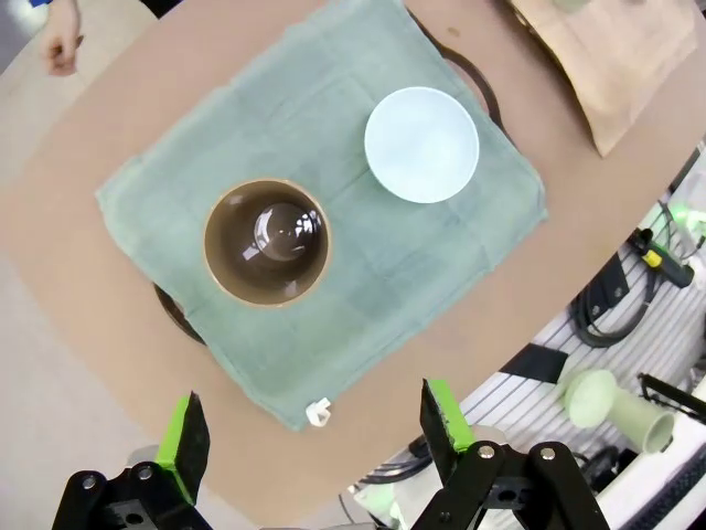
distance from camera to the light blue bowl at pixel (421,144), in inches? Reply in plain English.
The light blue bowl at pixel (421,144) appears at a camera distance of 14.4 inches.

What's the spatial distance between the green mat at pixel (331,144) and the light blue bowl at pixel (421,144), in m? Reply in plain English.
The green mat at pixel (331,144) and the light blue bowl at pixel (421,144) sit about 0.097 meters from each other.

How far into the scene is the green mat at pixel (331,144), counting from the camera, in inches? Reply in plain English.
Looking through the camera, the green mat at pixel (331,144) is about 16.0 inches away.

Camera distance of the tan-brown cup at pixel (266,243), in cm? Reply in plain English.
The tan-brown cup at pixel (266,243) is at a depth of 41.6 centimeters.

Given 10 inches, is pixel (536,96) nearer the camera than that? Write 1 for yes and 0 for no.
0

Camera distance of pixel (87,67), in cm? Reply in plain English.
Looking through the camera, pixel (87,67) is about 105.6 centimeters away.

